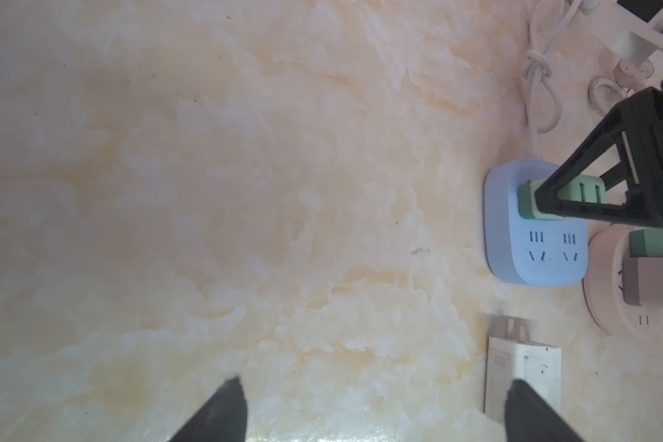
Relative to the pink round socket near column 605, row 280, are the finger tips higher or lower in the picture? Lower
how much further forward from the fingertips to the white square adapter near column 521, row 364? 11.2cm
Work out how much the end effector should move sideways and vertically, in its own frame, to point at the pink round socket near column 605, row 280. Right 22.6cm / down 11.7cm
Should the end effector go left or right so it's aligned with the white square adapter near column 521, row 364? Right
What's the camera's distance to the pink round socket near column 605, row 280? 32.5cm
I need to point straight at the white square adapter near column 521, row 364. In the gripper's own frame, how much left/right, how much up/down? Right 11.2cm / down 12.2cm
